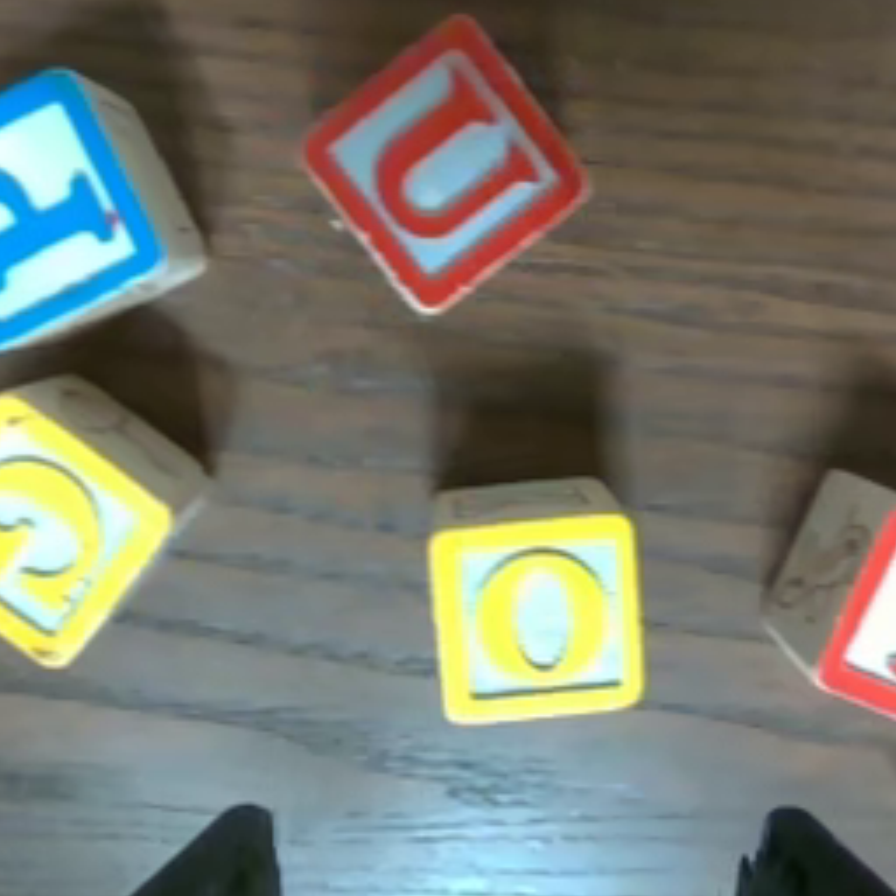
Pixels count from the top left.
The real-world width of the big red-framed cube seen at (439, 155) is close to 3 centimeters.
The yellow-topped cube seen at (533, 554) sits 16 centimeters from the camera.
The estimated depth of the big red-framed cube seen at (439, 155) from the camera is 15 centimeters.
